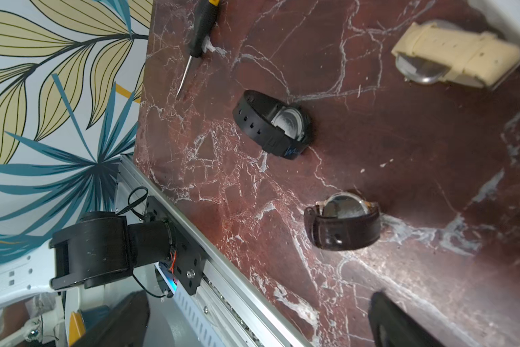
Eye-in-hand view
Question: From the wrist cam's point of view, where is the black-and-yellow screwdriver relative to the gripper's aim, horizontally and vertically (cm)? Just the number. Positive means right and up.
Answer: -6.5, +13.2

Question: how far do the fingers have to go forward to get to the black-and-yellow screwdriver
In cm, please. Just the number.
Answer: 29.7

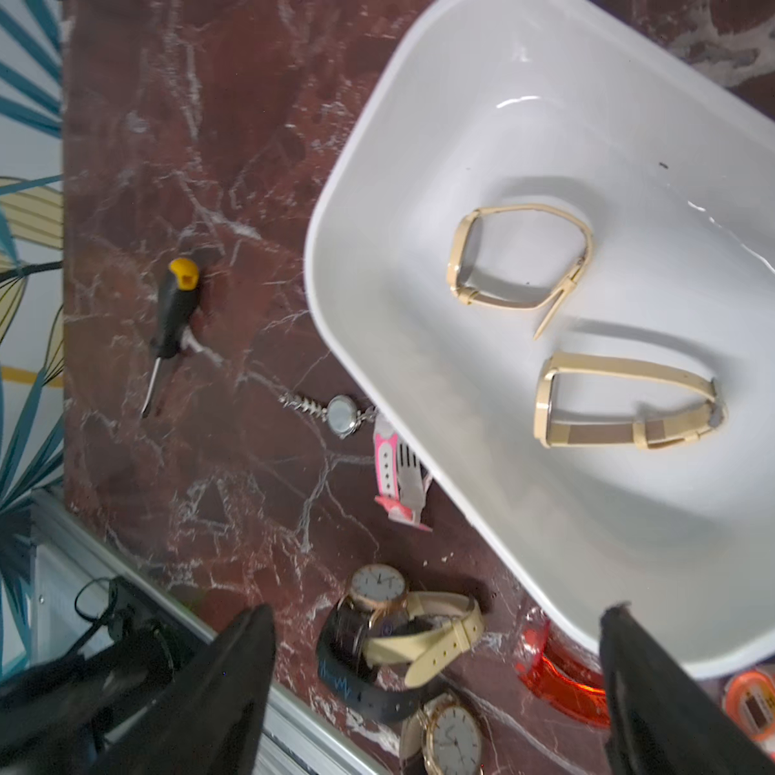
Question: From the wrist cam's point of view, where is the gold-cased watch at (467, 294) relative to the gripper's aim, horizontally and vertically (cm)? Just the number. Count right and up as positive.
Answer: +1.8, +2.4

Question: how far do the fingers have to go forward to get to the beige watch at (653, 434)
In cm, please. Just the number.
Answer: 10.7

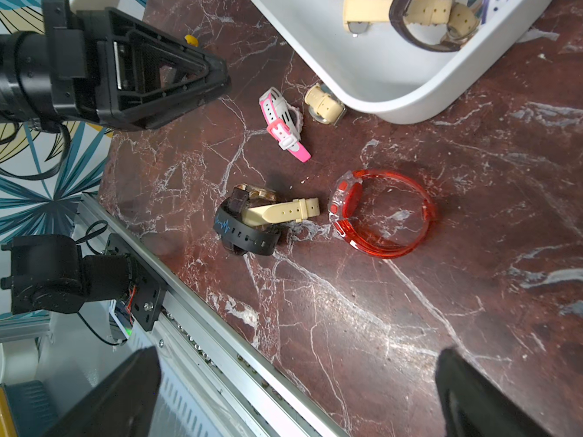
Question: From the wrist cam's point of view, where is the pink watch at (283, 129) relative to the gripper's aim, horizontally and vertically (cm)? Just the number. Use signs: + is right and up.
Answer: -1.0, +1.7

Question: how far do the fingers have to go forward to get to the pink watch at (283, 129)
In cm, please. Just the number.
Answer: 21.0

